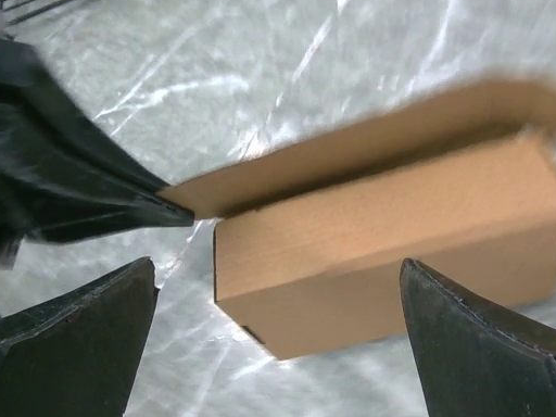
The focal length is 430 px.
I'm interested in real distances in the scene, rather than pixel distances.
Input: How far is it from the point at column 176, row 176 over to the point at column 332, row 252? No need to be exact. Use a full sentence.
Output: As the crow flies, the point at column 176, row 176 to the point at column 332, row 252 is 8 inches.
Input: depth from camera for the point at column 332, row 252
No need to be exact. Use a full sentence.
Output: Along the camera's viewing axis, the point at column 332, row 252 is 8 inches out.
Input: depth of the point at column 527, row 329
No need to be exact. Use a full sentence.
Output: The point at column 527, row 329 lies at roughly 3 inches from the camera.
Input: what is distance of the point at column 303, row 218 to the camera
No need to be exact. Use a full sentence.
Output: In camera coordinates, the point at column 303, row 218 has a depth of 9 inches.
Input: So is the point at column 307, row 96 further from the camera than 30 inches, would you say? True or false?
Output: False
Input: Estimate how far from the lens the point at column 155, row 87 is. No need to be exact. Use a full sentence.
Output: The point at column 155, row 87 appears at a camera distance of 16 inches.
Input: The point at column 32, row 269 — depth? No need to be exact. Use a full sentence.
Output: From the viewpoint of this photo, the point at column 32, row 269 is 16 inches away.
